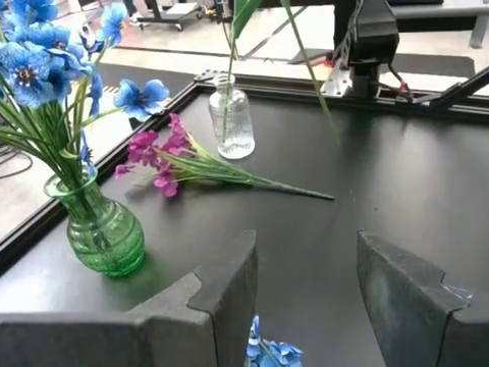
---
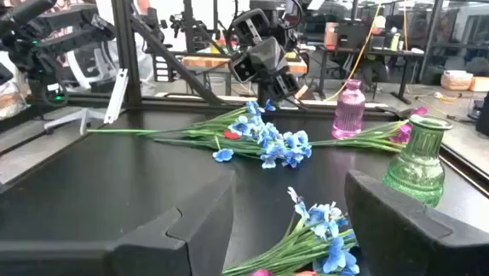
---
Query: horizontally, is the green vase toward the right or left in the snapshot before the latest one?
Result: left
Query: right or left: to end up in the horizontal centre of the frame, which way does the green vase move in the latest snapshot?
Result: left
